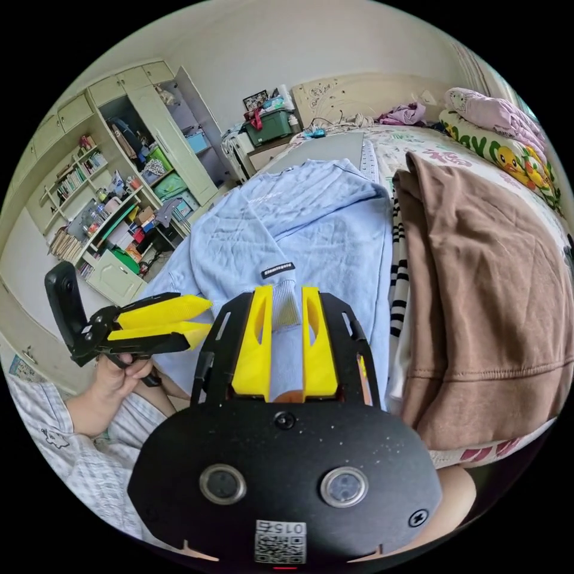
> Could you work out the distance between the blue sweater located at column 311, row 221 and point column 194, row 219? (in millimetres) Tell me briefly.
2302 millimeters or so.
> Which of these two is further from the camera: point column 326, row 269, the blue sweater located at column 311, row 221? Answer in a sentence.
The blue sweater located at column 311, row 221 is further away.
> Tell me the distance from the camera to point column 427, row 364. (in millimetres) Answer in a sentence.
It's 105 millimeters away.
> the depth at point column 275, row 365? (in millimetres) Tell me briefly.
About 174 millimeters.
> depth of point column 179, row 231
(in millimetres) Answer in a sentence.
It's 1765 millimeters away.
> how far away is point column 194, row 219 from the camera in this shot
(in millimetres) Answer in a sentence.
It's roughly 1975 millimeters from the lens.
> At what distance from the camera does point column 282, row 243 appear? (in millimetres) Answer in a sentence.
I'd say 292 millimeters.
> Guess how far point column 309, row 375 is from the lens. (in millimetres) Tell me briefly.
Around 64 millimeters.
